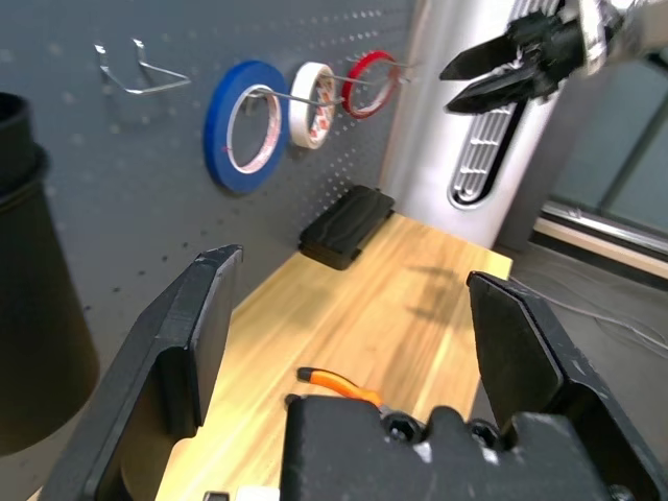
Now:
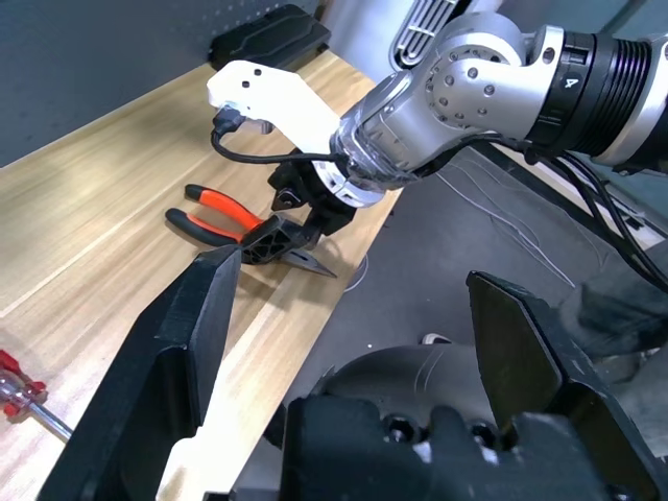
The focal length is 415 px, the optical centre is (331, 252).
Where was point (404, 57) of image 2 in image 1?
[462, 195]
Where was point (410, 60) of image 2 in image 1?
[469, 196]
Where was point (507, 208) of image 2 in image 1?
[611, 306]
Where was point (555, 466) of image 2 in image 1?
on the gripper
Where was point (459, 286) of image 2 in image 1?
hidden
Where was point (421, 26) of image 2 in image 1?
[472, 167]
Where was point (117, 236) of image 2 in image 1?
[247, 428]
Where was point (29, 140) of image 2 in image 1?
hidden
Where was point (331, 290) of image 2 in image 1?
hidden
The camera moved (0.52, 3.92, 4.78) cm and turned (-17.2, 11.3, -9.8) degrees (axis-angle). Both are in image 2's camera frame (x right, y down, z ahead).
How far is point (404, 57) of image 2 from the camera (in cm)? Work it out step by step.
Match in image 1: (462, 195)
Lens distortion: small
Without the rotation = (462, 195) rotated by (17.2, -11.3, 9.8) degrees = (402, 83)
Disparity in y = 83 - 57 = 26 px
Pixels from centre = 83 - 252 = -169 px
Depth = (focal length × move down - pixels from centre × move ahead) / disparity = (415 × 3.92 - (-169) × 4.78) / 26 = (1626.8 - (-807.82)) / 26 = 2434.62 / 26 = 93.6 cm
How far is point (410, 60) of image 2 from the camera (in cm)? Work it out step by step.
Match in image 1: (469, 196)
Lens distortion: small
Without the rotation = (469, 196) rotated by (17.2, -11.3, 9.8) degrees = (408, 85)
Disparity in y = 85 - 60 = 25 px
Pixels from centre = 85 - 252 = -167 px
Depth = (focal length × move down - pixels from centre × move ahead) / disparity = (415 × 3.92 - (-167) × 4.78) / 25 = (1626.8 - (-798.26)) / 25 = 2425.06 / 25 = 97.0 cm
